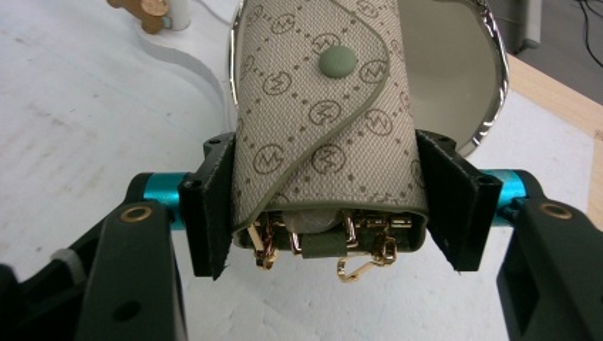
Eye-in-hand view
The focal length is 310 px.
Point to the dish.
(491, 85)
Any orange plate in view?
Nope.
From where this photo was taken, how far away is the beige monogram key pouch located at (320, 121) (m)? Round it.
0.09 metres.
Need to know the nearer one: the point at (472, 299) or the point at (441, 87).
The point at (441, 87).
